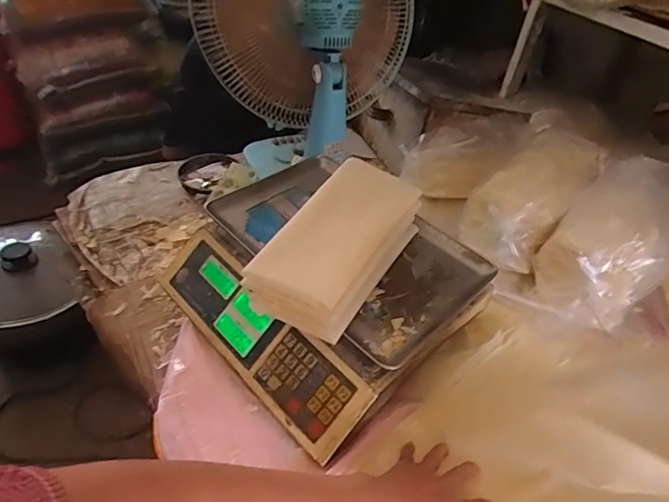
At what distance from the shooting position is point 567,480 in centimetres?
49.3

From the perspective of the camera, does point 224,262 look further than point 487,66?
No

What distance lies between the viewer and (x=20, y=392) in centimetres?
104.7

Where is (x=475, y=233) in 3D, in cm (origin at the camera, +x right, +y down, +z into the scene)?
(22.4, -2.8, 72.4)

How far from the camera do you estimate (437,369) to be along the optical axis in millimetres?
580

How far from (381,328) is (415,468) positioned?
14.6 centimetres

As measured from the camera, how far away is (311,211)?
22.05 inches

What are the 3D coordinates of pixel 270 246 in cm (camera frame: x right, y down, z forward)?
(-7.2, -0.5, 51.7)

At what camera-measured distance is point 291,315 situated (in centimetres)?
48.6

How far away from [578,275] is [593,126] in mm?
677

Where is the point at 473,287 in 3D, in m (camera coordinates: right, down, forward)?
(0.175, 0.046, 0.571)

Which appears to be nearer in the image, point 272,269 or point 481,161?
point 272,269

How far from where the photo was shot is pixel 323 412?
0.496 meters

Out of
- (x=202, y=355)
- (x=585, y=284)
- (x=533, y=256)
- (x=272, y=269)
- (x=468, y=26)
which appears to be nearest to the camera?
(x=272, y=269)

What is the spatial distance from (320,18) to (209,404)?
0.575 meters

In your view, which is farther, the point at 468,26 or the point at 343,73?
the point at 468,26

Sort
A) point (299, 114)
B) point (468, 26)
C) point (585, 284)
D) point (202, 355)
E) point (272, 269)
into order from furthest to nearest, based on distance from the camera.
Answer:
point (468, 26) > point (299, 114) > point (585, 284) > point (202, 355) > point (272, 269)

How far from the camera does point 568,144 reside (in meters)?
0.813

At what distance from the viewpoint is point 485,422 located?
0.542 metres

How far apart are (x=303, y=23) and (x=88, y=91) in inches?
42.57

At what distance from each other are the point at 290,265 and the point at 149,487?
0.820 feet

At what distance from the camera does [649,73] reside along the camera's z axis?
1115 millimetres

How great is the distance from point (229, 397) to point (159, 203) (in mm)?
502
